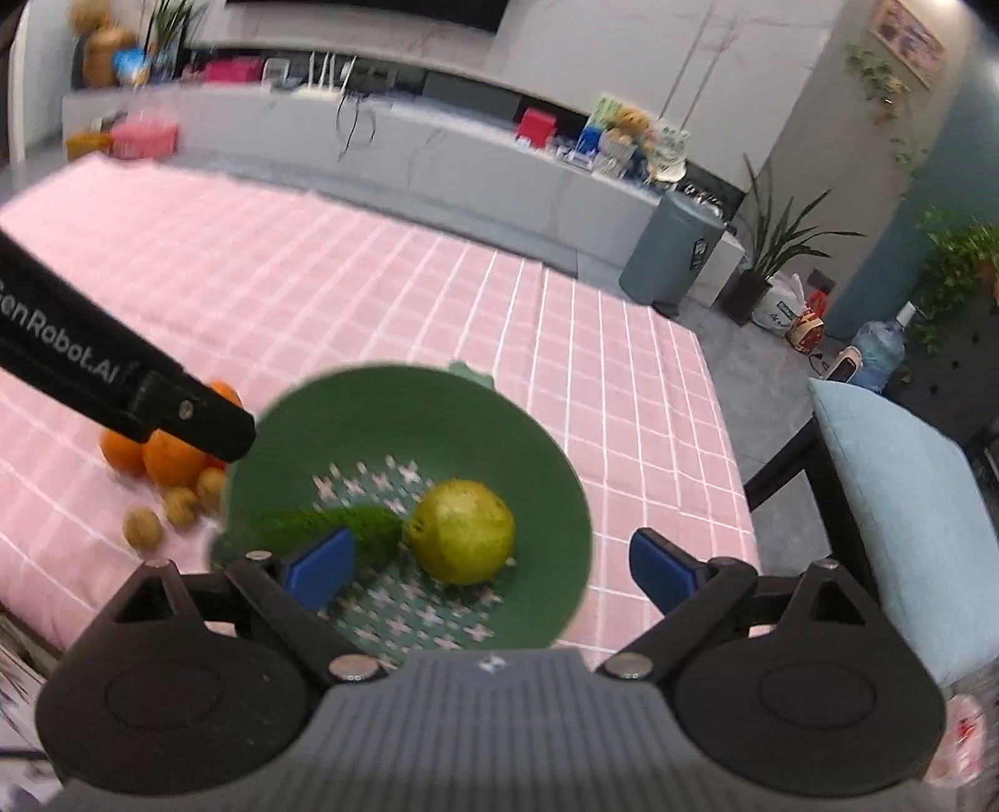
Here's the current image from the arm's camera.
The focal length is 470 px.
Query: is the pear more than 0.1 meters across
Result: no
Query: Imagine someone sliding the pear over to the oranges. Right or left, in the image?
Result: left
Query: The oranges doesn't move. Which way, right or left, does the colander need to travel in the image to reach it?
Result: left
